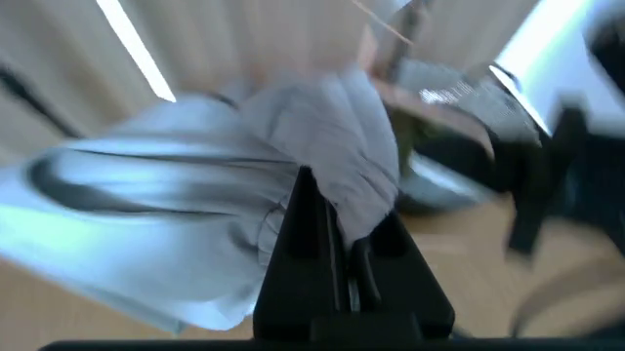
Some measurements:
Prompt: Distance of the surface at (575, 305) relative to the surface at (26, 333)?
A: 756 cm
B: 191 cm
C: 381 cm
Response: B: 191 cm

Prompt: depth check: the surface at (480, 266) vs the surface at (24, 19), which is farther
A: the surface at (24, 19)
B: the surface at (480, 266)
Response: B: the surface at (480, 266)

Prompt: I want to know how far the surface at (486, 19) is from the surface at (24, 19).
A: 129 cm
B: 251 cm
Response: A: 129 cm

Prompt: what is distance of the surface at (29, 118) to the camera
A: 110 cm
B: 78 cm
Response: B: 78 cm

Prompt: Is the surface at (575, 305) less than 50 cm out from the lens?
A: Yes
B: No
Response: B: No

Prompt: Find the distance between the surface at (515, 314) and the camera.
A: 62 cm
B: 112 cm
C: 203 cm
Response: B: 112 cm

Prompt: Compute the depth of the surface at (486, 19) in camera coordinates.
A: 111 cm
B: 204 cm
C: 374 cm
Response: A: 111 cm

Prompt: i need the depth for the surface at (26, 333)
A: 62 cm
B: 181 cm
C: 308 cm
D: 106 cm
Response: D: 106 cm

